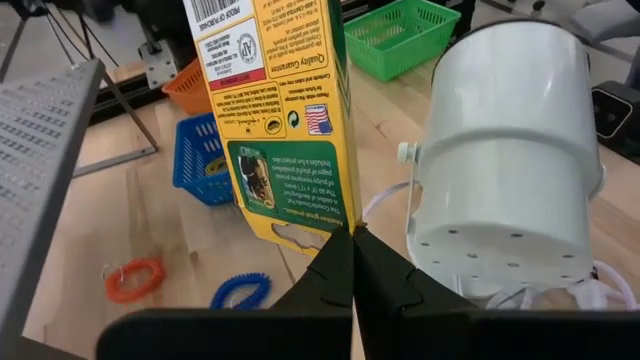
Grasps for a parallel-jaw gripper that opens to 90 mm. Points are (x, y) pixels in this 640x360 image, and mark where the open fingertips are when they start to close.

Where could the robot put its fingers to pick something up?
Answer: [[239, 318], [246, 267]]

